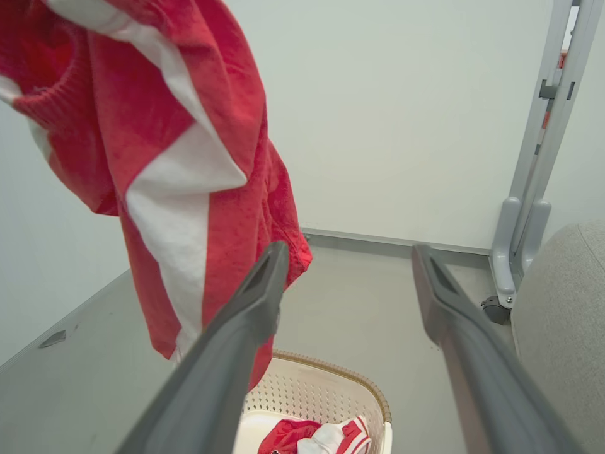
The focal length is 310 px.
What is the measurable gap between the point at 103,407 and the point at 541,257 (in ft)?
2.72

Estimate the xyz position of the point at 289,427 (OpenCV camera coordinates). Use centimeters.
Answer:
(-2.0, 32.5, 50.1)

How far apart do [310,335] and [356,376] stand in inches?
10.84

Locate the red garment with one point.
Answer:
[186, 158]

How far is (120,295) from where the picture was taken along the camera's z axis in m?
0.90

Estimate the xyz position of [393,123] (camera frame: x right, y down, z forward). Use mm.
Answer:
(215, -244, 708)

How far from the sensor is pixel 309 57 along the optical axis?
2.333 ft

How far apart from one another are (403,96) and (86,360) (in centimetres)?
91.5

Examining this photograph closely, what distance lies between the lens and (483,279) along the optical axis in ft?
2.53

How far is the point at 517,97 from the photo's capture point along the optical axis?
587 millimetres

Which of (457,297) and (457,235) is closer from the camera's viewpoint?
(457,297)

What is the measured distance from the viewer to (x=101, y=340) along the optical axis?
76.6cm

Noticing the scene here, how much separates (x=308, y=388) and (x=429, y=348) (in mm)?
286

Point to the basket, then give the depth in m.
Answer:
[325, 391], 0.476 m

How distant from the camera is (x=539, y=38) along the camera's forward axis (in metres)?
0.53

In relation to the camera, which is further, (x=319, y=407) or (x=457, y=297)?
(x=319, y=407)

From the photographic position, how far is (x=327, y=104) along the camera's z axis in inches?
29.37

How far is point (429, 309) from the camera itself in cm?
8.4
